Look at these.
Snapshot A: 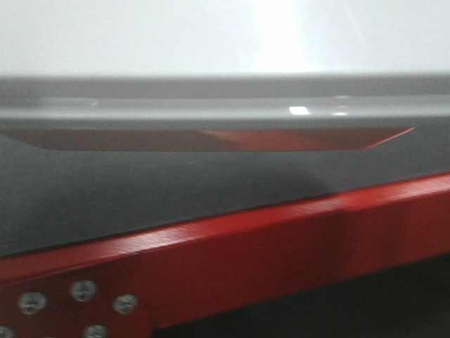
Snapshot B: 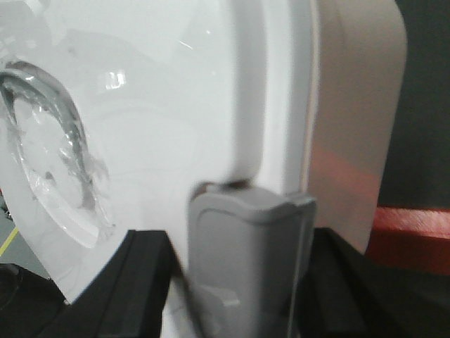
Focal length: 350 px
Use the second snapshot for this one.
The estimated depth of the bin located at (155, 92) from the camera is 9.4 cm.
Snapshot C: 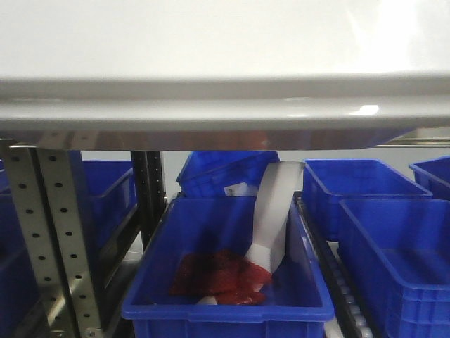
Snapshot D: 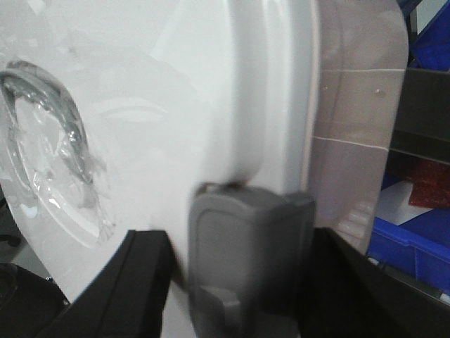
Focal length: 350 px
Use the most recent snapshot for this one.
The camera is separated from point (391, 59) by 11.3 cm.
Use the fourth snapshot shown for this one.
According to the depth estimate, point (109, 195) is 13.8 cm from the camera.
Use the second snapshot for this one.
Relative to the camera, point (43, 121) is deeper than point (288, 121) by 7.2 cm.
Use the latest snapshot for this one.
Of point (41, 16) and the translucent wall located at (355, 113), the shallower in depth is the translucent wall located at (355, 113).
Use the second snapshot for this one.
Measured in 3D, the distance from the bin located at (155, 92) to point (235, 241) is 4.4 cm.
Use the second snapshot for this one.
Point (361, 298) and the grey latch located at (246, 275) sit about 2.6 cm from each other.
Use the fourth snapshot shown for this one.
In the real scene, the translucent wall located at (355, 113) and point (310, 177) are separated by 2.7 cm, point to point.
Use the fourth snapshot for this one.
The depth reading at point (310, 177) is 9.3 cm.
